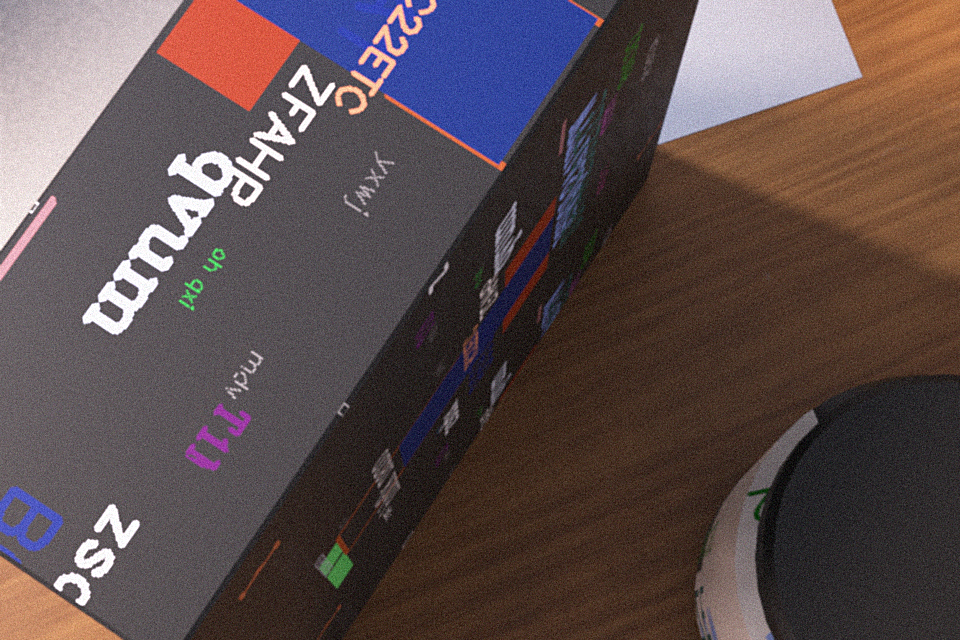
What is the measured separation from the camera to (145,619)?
0.935 ft

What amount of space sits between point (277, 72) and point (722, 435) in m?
0.23

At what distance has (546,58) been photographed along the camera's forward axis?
0.30 m

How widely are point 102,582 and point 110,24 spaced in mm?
272

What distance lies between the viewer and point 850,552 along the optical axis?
391 mm

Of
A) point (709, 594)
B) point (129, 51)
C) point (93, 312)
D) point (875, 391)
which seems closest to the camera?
point (93, 312)

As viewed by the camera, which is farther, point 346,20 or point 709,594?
point 709,594

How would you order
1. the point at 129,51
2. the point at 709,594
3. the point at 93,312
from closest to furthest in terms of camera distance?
the point at 93,312, the point at 709,594, the point at 129,51

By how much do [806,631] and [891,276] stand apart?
15.0 centimetres

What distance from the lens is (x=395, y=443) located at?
1.199 feet

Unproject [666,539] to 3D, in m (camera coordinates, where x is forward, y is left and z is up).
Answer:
(0.497, -0.048, -0.056)

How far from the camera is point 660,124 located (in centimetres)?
46.6

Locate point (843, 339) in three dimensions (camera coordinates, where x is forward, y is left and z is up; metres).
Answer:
(0.508, -0.095, -0.005)

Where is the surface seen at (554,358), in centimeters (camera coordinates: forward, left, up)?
(50.7, -1.9, -1.0)

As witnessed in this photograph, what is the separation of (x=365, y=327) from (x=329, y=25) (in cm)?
4.9

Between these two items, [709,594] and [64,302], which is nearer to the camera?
[64,302]

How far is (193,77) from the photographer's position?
30.3 cm

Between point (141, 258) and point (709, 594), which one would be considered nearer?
point (141, 258)

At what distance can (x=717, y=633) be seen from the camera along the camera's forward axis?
0.45m

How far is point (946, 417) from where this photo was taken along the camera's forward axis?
0.40 meters

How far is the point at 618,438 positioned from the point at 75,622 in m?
0.15

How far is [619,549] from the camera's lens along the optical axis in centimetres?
49.6

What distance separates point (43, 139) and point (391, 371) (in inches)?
9.43
